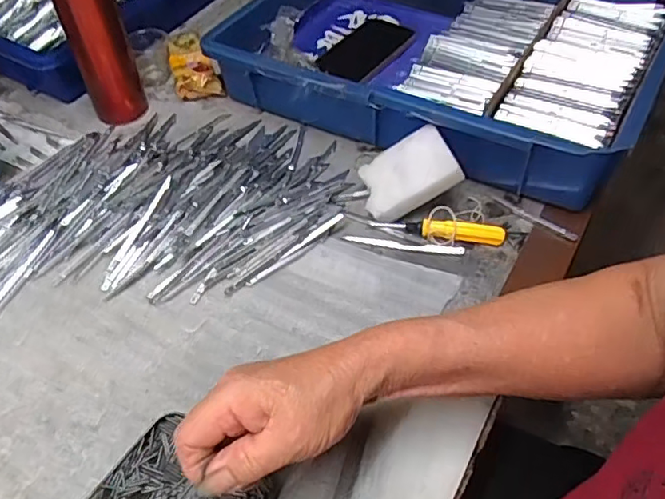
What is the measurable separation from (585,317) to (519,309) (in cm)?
3.5

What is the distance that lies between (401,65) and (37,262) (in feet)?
1.440

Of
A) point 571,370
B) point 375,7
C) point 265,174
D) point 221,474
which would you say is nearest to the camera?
point 221,474

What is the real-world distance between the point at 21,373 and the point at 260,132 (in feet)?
1.076

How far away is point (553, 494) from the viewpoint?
1.614 feet

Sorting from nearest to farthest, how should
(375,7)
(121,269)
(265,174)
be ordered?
(121,269) → (265,174) → (375,7)

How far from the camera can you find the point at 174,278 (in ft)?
1.561

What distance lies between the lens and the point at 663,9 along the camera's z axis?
0.573 meters

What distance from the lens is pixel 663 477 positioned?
25.3 cm

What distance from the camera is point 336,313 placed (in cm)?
44.9

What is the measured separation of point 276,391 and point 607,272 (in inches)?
8.09

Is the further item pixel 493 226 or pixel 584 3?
pixel 584 3

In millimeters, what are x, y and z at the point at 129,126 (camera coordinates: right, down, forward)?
(-220, -133, 611)

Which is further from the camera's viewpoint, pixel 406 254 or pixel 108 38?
pixel 108 38

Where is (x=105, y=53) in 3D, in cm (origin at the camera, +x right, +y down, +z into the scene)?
(-23.2, -20.0, 57.4)

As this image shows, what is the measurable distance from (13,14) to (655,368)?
733 mm

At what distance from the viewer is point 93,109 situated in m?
0.636

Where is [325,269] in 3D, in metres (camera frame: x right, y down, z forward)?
(-0.006, 0.017, 0.486)

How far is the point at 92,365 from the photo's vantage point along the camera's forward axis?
43.1 centimetres

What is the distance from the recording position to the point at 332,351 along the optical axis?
0.311 meters

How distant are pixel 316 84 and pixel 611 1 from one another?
321 millimetres

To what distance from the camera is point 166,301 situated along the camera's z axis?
1.532ft

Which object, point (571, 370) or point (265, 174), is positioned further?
point (265, 174)
